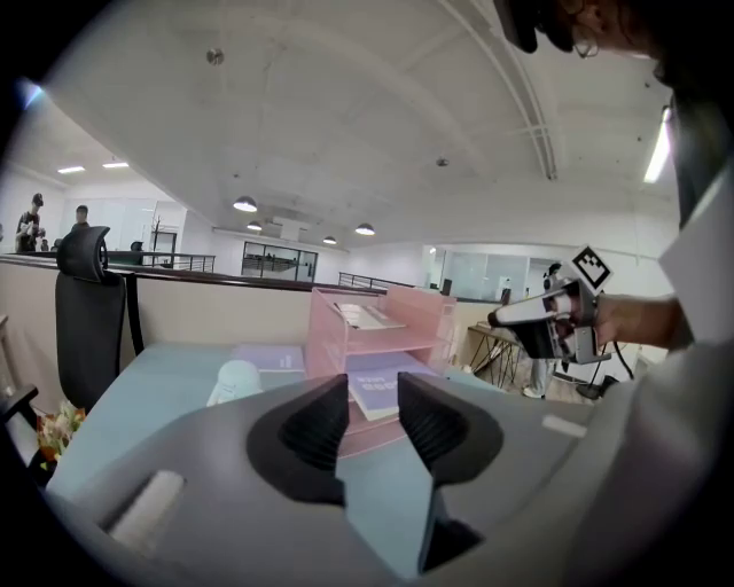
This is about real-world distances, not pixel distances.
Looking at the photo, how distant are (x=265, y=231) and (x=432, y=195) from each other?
18.446 ft

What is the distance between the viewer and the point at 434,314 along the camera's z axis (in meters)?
0.40

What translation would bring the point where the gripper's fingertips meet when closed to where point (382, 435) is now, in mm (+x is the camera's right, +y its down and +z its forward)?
(23, 269, 204)

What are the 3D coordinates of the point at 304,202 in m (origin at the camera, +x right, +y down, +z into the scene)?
(-2.047, -2.807, 4.971)

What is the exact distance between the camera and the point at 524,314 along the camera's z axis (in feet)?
0.58

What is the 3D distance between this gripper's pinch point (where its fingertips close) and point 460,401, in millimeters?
63

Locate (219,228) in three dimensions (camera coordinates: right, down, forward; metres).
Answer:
(-4.910, -2.025, 4.453)

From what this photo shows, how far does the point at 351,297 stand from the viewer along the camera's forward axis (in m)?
0.82

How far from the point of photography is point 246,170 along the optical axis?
300.6cm

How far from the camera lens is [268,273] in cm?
576.2

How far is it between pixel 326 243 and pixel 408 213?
341.7 cm

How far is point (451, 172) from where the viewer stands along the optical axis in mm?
3126

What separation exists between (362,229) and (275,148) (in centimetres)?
285.0

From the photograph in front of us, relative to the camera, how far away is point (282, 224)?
217.34 inches

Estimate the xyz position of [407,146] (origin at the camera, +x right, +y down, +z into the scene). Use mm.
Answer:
(726, -2680, 2610)

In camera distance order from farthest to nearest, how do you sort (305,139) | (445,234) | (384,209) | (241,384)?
(384,209), (445,234), (305,139), (241,384)

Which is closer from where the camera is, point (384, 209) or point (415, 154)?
point (415, 154)

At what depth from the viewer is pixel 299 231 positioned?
6.02 metres

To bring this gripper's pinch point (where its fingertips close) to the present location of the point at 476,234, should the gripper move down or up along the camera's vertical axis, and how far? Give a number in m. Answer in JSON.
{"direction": "up", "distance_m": 1.267}

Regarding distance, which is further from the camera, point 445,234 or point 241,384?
point 445,234

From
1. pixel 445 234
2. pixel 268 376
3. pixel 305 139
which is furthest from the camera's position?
pixel 445 234

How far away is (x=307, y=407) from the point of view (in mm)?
63

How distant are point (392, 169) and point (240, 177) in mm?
3693

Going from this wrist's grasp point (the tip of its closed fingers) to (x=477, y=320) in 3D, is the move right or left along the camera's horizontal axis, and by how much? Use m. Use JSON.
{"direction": "right", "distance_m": 1.273}

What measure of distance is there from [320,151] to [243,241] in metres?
4.21

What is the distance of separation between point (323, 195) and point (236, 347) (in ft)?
17.04

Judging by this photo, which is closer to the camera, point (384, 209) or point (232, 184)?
point (232, 184)
